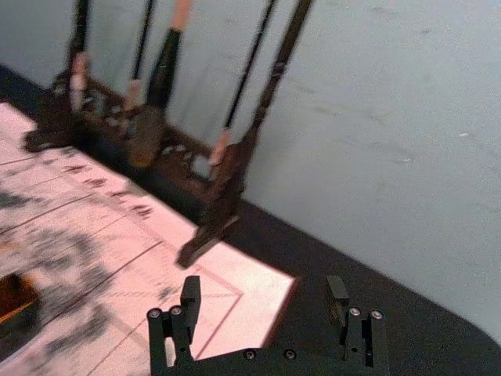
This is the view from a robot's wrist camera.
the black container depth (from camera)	20 centimetres.
